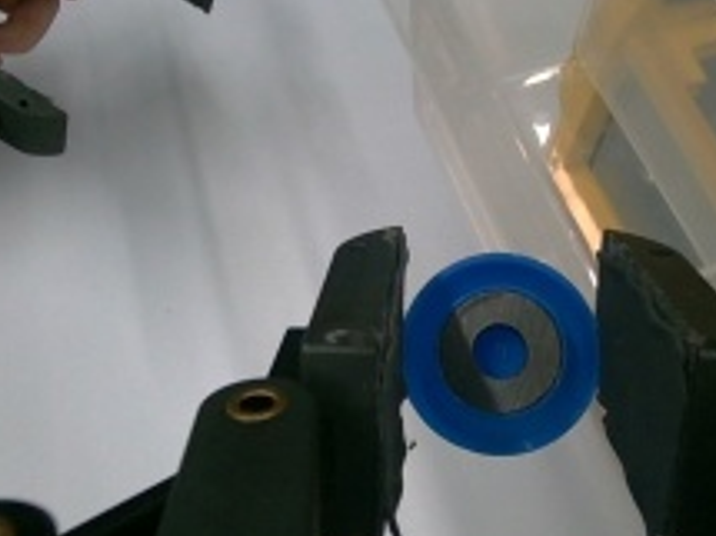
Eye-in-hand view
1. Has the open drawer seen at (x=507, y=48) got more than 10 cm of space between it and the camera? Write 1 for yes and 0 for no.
1
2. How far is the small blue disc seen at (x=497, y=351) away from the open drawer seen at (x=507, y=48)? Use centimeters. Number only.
17.8
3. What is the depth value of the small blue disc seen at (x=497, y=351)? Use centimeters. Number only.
8.8
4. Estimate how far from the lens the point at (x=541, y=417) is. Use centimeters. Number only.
8.6
